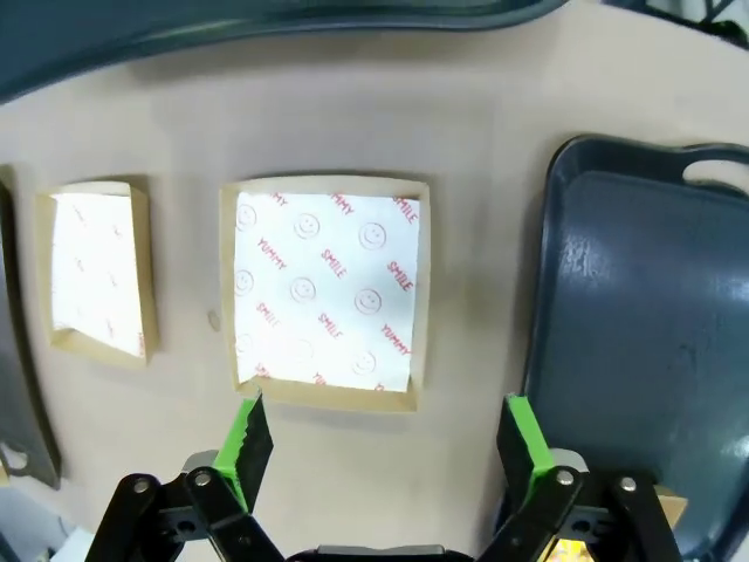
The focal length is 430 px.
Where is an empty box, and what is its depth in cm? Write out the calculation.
Position in the image: (321, 287)
Opposite edges: (325, 175), (325, 405)
Size in pixels = 405 - 175 = 230 px
Physical size: about 15.8 cm
Depth = focal length * physical size / size in pixels = 430 * 15.8 / 230 = 29.5 cm
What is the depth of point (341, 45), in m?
0.246
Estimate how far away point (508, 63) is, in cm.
23.2
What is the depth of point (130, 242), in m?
0.274
